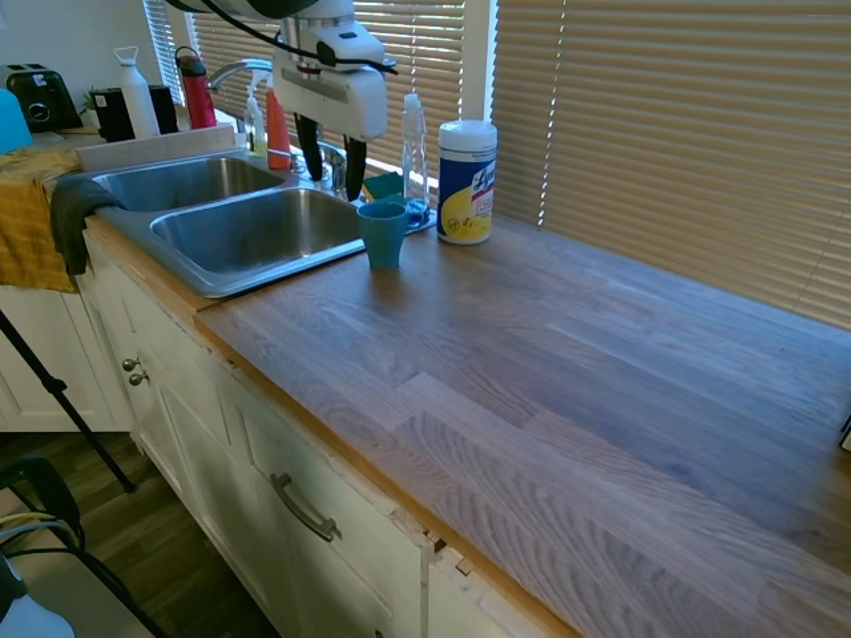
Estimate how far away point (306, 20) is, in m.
0.578
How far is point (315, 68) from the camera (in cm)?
62.2
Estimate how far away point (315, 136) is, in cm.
73.2
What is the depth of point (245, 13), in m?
0.526
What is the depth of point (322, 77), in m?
0.635
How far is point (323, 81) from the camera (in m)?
0.637
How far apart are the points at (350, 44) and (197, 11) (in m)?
0.168
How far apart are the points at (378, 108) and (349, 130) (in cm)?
5.0
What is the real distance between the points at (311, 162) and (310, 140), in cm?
3.2
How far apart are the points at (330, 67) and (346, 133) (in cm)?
8.5
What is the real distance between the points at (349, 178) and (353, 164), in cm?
2.4
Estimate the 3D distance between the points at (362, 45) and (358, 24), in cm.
5.1
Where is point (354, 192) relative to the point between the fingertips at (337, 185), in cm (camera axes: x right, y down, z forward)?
2.9, 1.8, -3.4
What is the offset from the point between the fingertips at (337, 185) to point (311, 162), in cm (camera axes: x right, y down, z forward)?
-3.6, -3.3, 0.2
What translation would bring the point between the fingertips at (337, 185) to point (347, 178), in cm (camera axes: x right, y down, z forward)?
2.2, 0.3, -4.8
